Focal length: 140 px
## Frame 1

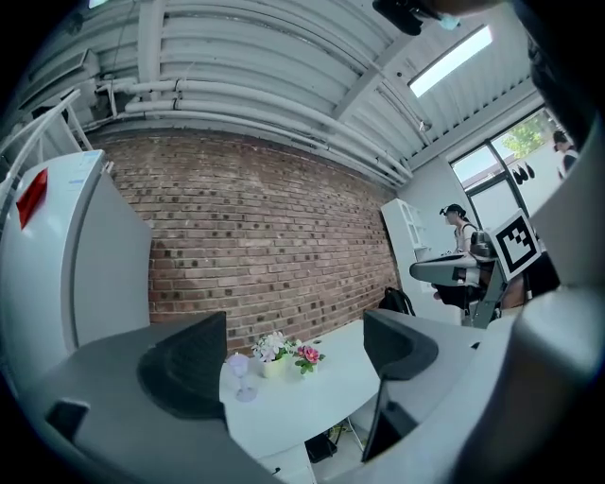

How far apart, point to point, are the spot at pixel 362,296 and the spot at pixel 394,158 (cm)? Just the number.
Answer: 263
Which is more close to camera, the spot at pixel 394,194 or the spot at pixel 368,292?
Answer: spot at pixel 368,292
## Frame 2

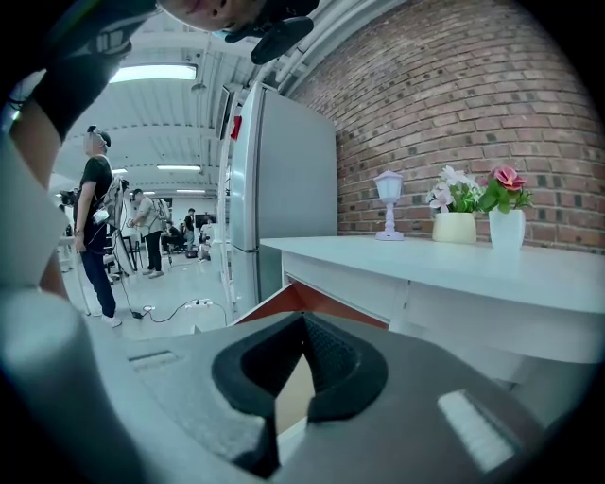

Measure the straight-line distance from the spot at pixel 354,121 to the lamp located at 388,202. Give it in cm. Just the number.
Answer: 79
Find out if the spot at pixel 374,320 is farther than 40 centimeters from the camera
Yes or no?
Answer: no
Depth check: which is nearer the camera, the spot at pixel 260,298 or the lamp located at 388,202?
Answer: lamp located at 388,202
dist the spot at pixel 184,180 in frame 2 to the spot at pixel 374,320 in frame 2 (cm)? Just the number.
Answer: 453
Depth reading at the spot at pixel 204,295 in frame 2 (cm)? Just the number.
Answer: 138
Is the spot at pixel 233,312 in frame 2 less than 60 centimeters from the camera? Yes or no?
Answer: no
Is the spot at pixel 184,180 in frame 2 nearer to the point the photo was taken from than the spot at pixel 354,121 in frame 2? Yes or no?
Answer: no
